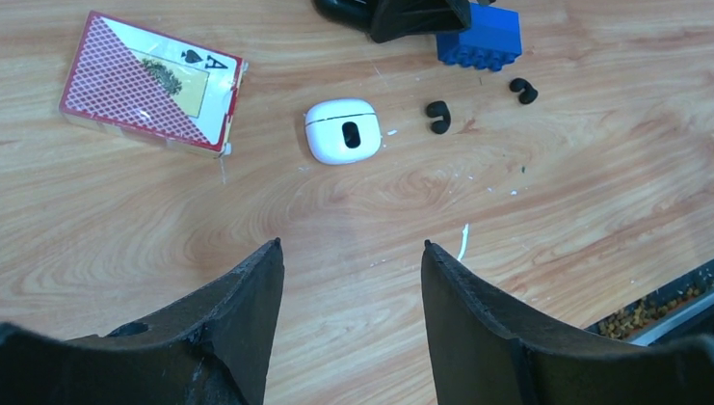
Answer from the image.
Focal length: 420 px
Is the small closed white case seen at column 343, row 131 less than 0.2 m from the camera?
No.
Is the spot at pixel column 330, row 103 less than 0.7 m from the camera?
Yes.
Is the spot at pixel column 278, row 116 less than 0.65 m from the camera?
Yes.
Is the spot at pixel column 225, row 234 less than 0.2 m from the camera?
No.
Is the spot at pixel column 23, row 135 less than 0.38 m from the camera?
Yes.
